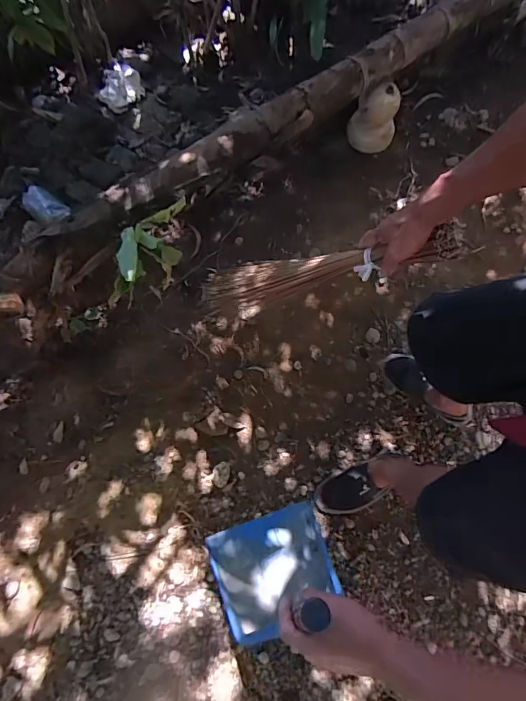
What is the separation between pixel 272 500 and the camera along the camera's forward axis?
1137mm

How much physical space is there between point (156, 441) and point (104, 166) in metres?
0.897

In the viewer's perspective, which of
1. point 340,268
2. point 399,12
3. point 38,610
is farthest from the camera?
point 399,12

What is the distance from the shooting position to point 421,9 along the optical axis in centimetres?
148.2

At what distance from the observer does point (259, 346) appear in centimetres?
126.2

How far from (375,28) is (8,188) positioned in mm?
1378

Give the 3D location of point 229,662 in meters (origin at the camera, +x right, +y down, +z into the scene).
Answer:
(-0.085, 0.780, 1.047)

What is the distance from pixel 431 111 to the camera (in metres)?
1.412

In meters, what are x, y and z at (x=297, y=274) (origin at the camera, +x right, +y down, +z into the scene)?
(0.069, -0.153, 0.842)

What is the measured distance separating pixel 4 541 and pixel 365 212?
144.7 centimetres

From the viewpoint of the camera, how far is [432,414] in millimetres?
1185

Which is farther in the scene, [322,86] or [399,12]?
[399,12]

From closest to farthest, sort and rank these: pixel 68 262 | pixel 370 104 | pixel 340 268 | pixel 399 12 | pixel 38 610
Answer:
pixel 340 268 → pixel 68 262 → pixel 38 610 → pixel 370 104 → pixel 399 12

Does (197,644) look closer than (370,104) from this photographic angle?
Yes

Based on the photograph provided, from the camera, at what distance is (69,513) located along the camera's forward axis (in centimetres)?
114.2

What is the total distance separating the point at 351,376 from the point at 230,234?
0.585 metres

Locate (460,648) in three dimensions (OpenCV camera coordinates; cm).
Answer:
(48.8, 73.7, 103.9)

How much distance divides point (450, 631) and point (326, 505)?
426mm

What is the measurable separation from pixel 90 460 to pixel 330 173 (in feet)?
3.846

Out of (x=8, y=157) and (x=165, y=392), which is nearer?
(x=165, y=392)

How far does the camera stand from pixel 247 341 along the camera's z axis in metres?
1.267

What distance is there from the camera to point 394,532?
111.9 centimetres

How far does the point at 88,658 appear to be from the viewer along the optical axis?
3.429ft
